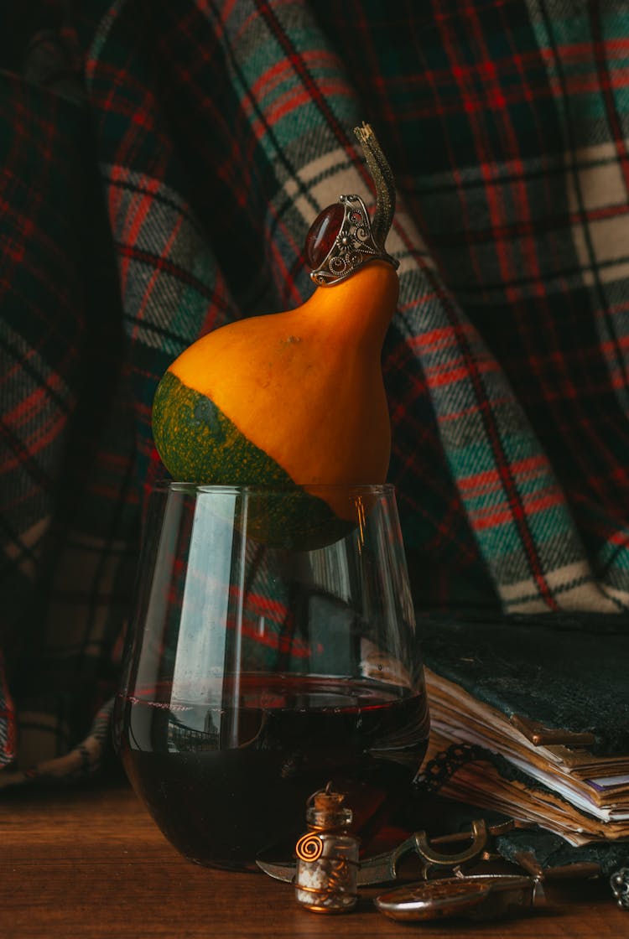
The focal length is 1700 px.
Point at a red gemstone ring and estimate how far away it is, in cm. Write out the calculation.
Location: (342, 241)
Edges: (321, 286), (361, 199)
Size in the image = √((361 - 321)² + (286 - 199)²) = 96 px
True size ≈ 3.0 cm
Distance from the camera = focal length × true size / size in the image = 1700 × 3.0 / 96 = 53.1 cm
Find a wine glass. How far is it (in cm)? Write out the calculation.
Location: (269, 665)
Edges: (241, 868), (295, 487)
Size in the image = √((295 - 241)² + (868 - 487)²) = 385 px
True size ≈ 11.2 cm
Distance from the camera = focal length × true size / size in the image = 1700 × 11.2 / 385 = 49.5 cm
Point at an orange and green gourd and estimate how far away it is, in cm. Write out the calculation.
Location: (291, 381)
Edges: (212, 483), (390, 176)
Size in the image = √((390 - 212)² + (483 - 176)²) = 355 px
True size ≈ 10.7 cm
Distance from the camera = focal length × true size / size in the image = 1700 × 10.7 / 355 = 51.2 cm
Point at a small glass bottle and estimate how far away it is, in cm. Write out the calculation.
Location: (327, 857)
Edges: (325, 912), (328, 783)
Size in the image = √((328 - 325)² + (912 - 783)²) = 129 px
True size ≈ 3.6 cm
Distance from the camera = focal length × true size / size in the image = 1700 × 3.6 / 129 = 47.4 cm
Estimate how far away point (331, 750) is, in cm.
48.5
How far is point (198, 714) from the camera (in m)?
0.48
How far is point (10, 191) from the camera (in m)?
0.68
